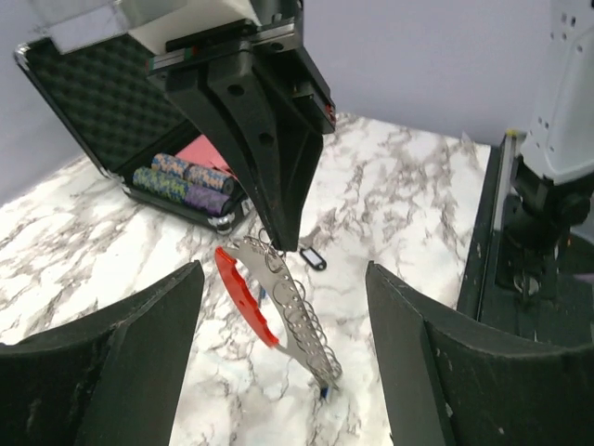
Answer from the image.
Operator: Range to the point at 531,37? No need to be exact.
Robot: 24 inches.
Operator: Compute the norm of the vector from the point at 200,63 to the point at 141,131. No need to be exact.
Robot: 21 inches.
Operator: distance the point at 347,155 and the point at 531,37
No need to be exact.
Robot: 14 inches.
Operator: Does the point at 297,36 sit beyond the 3 inches mark from the camera? (Y/N)
Robot: Y.
Operator: Report the depth value at the point at 496,60. No need to be exact.
Robot: 26 inches.
